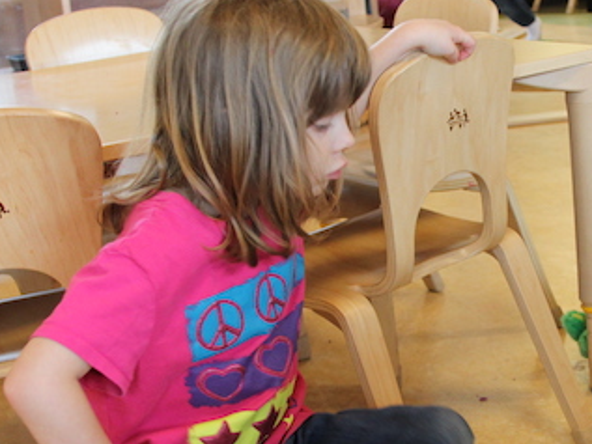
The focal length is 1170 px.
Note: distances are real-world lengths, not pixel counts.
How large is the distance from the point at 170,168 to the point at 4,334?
44 cm

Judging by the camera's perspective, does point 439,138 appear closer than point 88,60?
Yes

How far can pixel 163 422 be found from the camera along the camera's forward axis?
121 centimetres

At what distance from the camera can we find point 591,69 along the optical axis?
1791mm

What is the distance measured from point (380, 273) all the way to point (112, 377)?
0.60 m

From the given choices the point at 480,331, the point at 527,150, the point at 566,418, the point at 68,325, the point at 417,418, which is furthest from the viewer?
the point at 527,150

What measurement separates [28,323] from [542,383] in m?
0.91

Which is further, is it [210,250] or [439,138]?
[439,138]

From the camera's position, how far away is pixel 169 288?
3.72ft

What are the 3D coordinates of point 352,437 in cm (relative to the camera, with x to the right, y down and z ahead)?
(6, 25, 133)

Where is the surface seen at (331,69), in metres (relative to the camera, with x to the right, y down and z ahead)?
(0.04, -0.15, 1.17)

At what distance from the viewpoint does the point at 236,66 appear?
114 cm

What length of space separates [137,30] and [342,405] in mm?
924

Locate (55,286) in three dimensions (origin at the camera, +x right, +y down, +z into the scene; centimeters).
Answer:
(-43, 12, 215)

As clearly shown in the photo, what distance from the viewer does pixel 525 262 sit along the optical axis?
1.67 metres

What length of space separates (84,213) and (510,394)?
0.91 metres

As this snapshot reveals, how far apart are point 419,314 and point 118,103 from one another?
92 centimetres

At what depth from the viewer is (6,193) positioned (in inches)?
52.0

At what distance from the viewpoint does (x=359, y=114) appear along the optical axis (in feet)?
5.00

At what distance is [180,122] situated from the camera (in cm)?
117

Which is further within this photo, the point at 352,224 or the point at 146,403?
the point at 352,224

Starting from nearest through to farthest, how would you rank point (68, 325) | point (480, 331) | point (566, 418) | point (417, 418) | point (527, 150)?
1. point (68, 325)
2. point (417, 418)
3. point (566, 418)
4. point (480, 331)
5. point (527, 150)

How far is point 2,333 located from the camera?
1.52 meters
